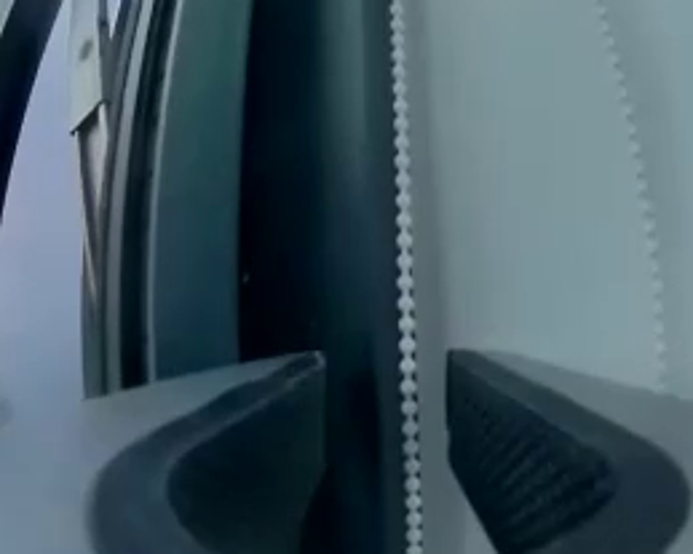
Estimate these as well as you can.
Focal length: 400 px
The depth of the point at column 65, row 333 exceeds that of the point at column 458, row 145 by 5.9 cm.
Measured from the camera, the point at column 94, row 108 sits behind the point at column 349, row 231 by 2.8 cm.
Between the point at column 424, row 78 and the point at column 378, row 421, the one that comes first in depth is the point at column 378, row 421.
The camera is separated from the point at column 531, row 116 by 13.6 cm.
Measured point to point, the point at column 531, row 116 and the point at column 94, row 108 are 18.1 cm apart.
